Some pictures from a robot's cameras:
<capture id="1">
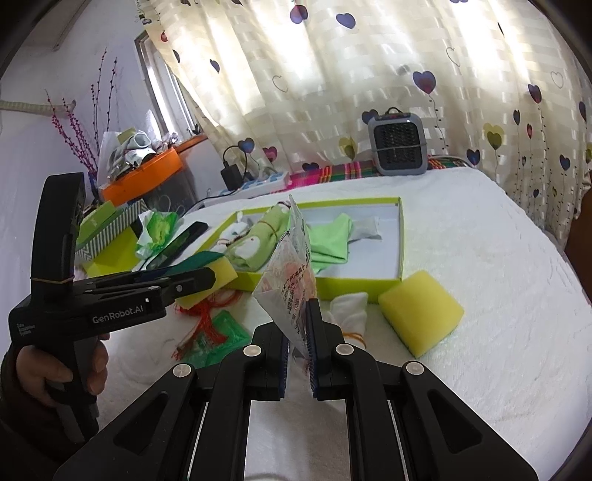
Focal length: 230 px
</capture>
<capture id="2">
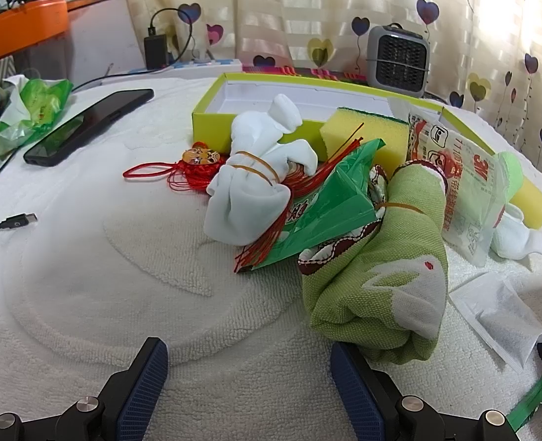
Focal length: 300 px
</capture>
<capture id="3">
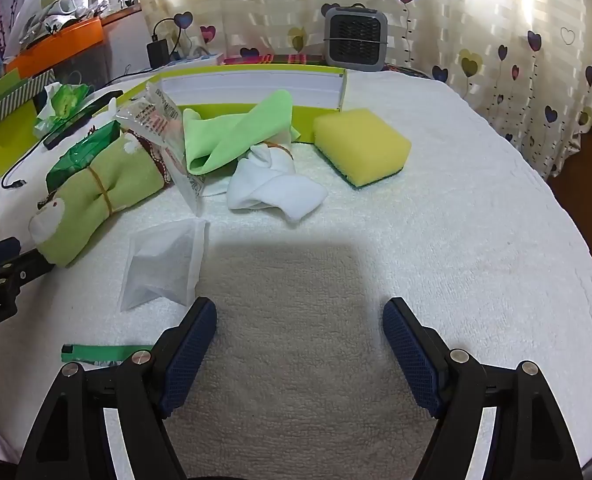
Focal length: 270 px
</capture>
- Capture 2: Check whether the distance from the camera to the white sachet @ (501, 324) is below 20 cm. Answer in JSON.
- {"estimate": true}
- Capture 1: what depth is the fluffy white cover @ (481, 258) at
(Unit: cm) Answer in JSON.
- {"estimate_cm": 18.8}
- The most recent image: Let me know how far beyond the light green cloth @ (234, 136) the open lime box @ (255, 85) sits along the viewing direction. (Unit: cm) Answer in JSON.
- {"estimate_cm": 15.6}
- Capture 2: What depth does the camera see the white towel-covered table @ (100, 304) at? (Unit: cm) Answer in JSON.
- {"estimate_cm": 12.3}
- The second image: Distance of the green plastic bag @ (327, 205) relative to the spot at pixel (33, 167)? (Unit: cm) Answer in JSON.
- {"estimate_cm": 27.8}
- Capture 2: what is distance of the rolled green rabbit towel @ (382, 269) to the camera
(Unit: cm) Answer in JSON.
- {"estimate_cm": 10.2}
